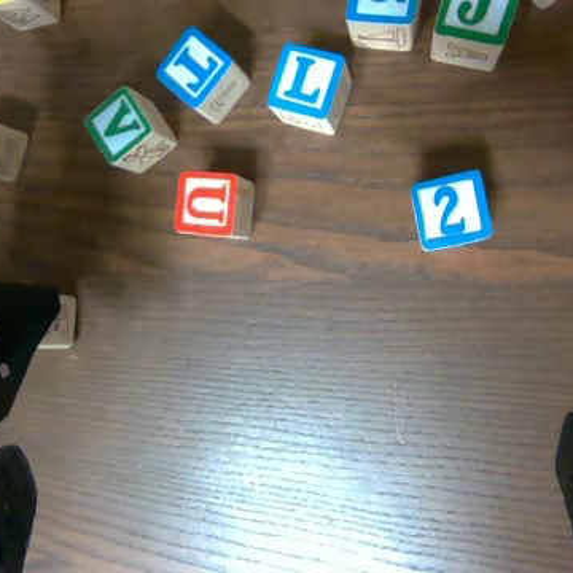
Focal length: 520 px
If the blue-bordered cube seen at (389,34) were pulled directly toward the red-lettered wooden block seen at (215,193), would it move to the right or left in the image?
Answer:
left
Does a band rising from the image's bottom edge touch the red-lettered wooden block seen at (215,193) before it touches the blue-bordered cube seen at (389,34)?
Answer:
yes
If the gripper and the blue-bordered cube seen at (389,34) were listed in the camera's left-to-right order, would the blue-bordered cube seen at (389,34) come first?
Answer:
no
If you pan a magnifier downward starting at the photo's top edge, which of the blue-bordered cube seen at (389,34) or the red-lettered wooden block seen at (215,193) does it pass over first?
Answer:
the blue-bordered cube
